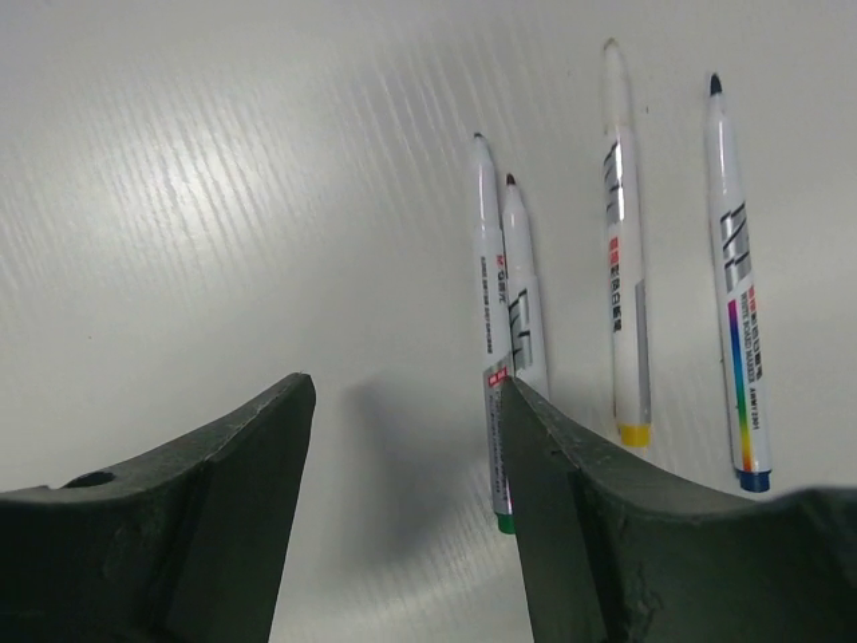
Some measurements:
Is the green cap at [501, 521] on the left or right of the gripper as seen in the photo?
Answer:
Right
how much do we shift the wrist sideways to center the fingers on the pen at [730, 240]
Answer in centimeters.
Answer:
9.4 cm to the right
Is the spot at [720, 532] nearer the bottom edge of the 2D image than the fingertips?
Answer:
Yes
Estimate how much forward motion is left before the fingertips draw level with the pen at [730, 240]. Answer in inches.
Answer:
1.8 in
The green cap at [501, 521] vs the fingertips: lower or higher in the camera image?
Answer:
Lower
